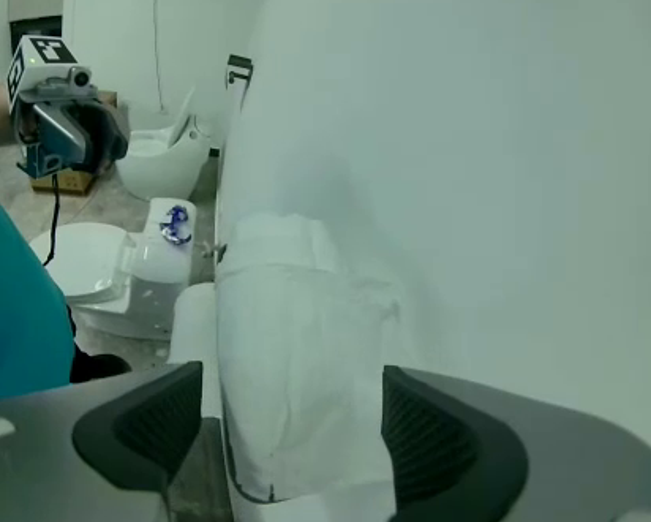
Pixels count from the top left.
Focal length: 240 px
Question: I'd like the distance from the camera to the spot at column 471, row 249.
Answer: 111 mm

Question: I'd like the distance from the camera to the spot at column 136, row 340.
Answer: 995 mm

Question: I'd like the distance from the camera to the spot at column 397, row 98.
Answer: 153 mm

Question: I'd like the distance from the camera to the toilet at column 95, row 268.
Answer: 698 mm

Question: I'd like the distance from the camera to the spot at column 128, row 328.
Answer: 893 mm

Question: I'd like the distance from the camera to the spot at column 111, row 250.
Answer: 742 mm

